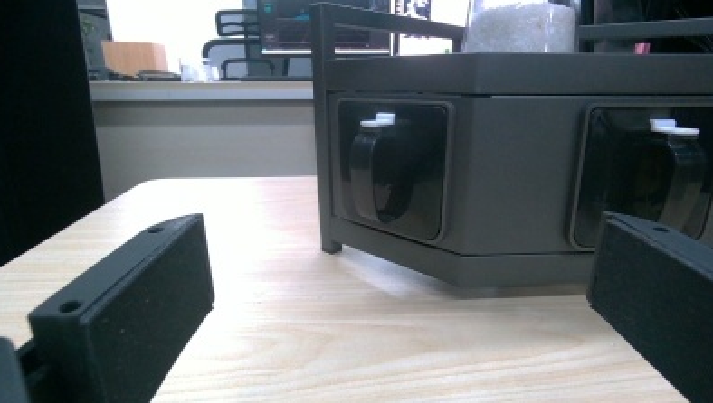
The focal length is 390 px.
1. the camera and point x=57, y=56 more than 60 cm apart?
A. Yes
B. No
A
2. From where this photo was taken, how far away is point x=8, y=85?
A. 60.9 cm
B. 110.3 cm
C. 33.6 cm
B
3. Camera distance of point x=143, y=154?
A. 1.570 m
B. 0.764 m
A
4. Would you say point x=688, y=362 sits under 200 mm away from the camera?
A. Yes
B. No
A
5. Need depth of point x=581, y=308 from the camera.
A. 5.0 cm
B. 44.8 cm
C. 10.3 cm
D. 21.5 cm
D
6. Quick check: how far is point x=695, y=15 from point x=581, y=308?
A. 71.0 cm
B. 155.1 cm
B
